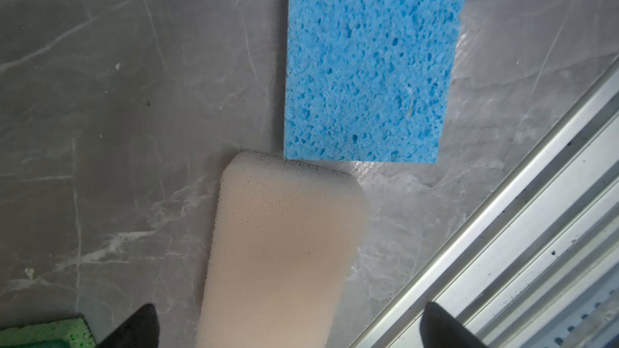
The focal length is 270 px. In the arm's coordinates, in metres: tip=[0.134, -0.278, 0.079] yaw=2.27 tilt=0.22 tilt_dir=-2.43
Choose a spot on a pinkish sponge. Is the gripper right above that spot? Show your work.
Pinkish sponge: pixel (277, 266)
Where the gripper would land: (291, 255)
Gap right in the image ≈ -0.007 m
Gap up in the image ≈ -0.006 m
Image right, in the arm's axes = (cos(yaw), sin(yaw)) = (cos(2.27), sin(2.27)) = (-0.644, 0.765)
Image up, in the arm's axes = (-sin(yaw), cos(yaw)) = (-0.765, -0.644)
Move = gap right × image right + gap up × image up = -0.007 × (-0.644, 0.765) + (-0.006) × (-0.765, -0.644) = (0.009, -0.001) m
Target = tip + move = (0.134, -0.278) + (0.009, -0.001) = (0.143, -0.279) m
Distance to move = √(0.009² + (-0.001)²) = 0.009 m
Lined up (within 0.02 m)? 0.009 < 0.02, so yes
